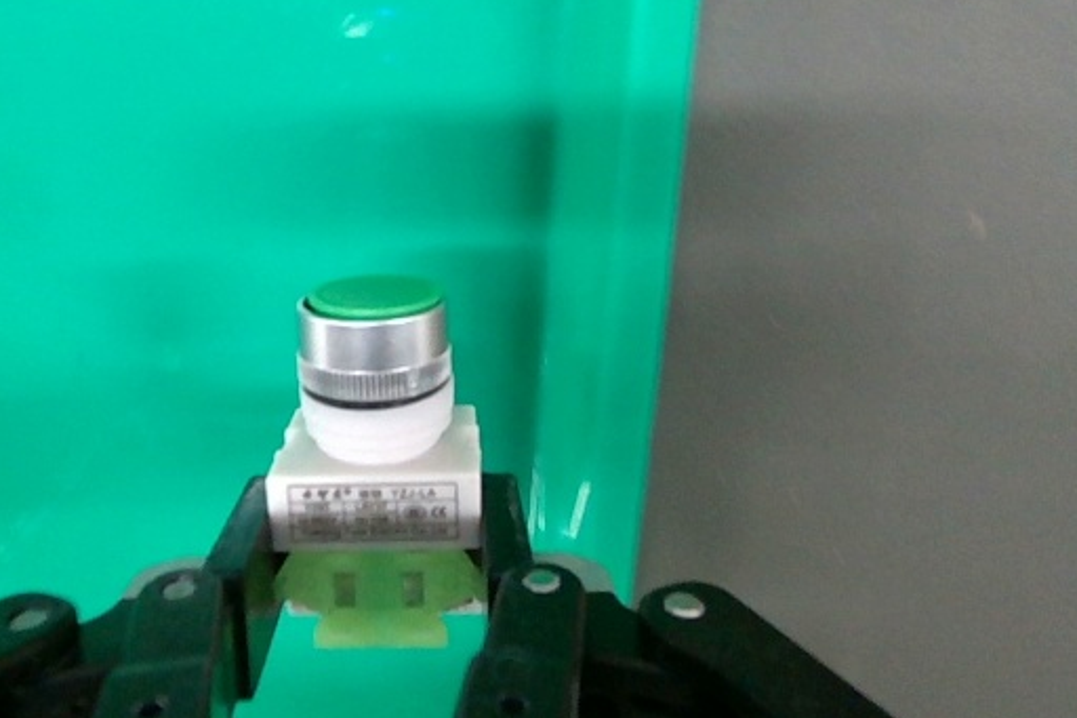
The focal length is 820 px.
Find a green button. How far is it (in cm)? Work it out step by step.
Location: (367, 297)
Edges: (308, 297), (442, 297)
Size in pixels = 442 − 308 = 134 px
Physical size ≈ 2.4 cm
Distance = focal length × physical size / size in pixels = 820 × 2.4 / 134 = 14.7 cm
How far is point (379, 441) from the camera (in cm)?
13.9
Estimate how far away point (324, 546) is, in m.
0.140
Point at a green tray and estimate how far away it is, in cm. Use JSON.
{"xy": [156, 34], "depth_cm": 20.3}
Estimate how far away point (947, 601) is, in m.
0.266
